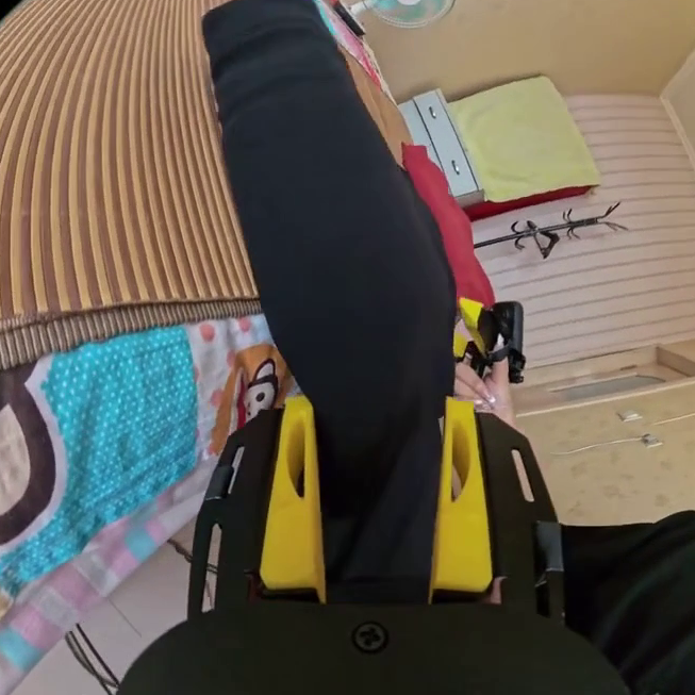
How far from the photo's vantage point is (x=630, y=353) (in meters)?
2.217

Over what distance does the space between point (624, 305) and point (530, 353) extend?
3.774ft

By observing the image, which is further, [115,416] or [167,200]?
[167,200]

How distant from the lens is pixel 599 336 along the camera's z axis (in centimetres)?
235.5

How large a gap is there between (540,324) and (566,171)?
1470 millimetres

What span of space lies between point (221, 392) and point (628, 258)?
346.7cm

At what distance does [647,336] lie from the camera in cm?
212.4

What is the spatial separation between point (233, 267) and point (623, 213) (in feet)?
11.256

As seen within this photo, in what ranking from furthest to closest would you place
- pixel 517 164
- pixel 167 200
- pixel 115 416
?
pixel 517 164
pixel 167 200
pixel 115 416

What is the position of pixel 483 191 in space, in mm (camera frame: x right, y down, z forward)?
(1063, -1337, 2172)

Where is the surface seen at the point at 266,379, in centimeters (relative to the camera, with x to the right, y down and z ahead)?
(-11.0, 4.0, 39.8)

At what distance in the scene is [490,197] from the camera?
2.226 meters

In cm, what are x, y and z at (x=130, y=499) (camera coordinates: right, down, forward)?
(-21.3, 13.1, 22.1)

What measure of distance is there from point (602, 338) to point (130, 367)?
11.363ft

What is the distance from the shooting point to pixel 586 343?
2.422m

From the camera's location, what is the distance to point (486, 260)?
2619mm

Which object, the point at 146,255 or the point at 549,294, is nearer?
the point at 146,255

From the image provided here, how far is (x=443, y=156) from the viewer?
215.4 cm

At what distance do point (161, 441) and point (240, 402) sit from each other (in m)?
0.120

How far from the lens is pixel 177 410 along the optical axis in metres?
0.263

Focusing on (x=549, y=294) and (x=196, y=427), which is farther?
(x=549, y=294)

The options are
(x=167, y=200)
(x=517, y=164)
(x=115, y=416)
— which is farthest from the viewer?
(x=517, y=164)

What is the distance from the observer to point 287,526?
0.223ft
